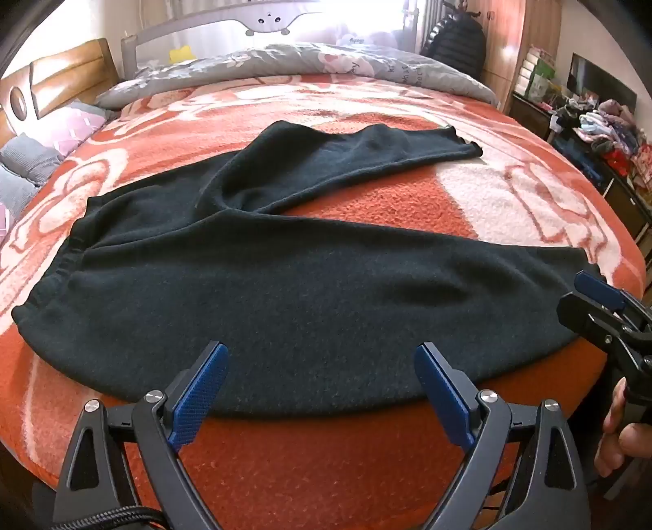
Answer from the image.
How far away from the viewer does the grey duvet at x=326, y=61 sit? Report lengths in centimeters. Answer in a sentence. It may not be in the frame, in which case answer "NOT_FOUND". It's 71.1 cm away.
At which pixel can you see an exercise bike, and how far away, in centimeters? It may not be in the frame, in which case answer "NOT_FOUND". NOT_FOUND
